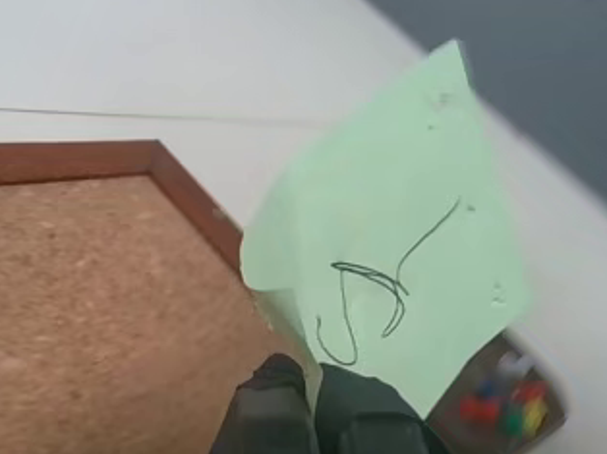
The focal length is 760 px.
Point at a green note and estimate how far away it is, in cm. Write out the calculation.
Pixel: (379, 255)
Endpoints: (319, 140), (509, 322)
Apparent size = √((509 − 319)² + (322 − 140)²) = 263 px
Real size ≈ 4.5 cm
Distance from the camera = focal length × real size ÷ apparent size = 760 × 4.5 ÷ 263 = 13.0 cm
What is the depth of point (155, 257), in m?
0.238
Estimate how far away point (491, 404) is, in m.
0.271
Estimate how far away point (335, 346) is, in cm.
11.6
